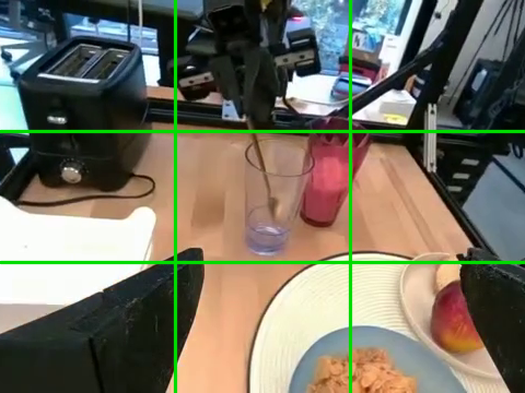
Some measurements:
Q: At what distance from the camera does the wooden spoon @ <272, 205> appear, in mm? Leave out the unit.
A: 447
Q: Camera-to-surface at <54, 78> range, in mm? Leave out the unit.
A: 495
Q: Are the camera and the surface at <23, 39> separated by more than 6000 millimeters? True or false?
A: false
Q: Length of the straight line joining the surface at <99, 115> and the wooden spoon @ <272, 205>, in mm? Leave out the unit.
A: 274
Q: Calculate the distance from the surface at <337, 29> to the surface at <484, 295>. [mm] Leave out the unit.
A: 3626
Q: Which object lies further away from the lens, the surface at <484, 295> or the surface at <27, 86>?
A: surface at <27, 86>
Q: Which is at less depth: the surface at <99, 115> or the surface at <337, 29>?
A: surface at <99, 115>
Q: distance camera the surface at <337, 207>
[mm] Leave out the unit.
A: 552
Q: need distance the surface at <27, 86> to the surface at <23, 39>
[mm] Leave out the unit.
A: 3196
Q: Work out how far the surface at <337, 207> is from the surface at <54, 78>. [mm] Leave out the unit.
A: 435
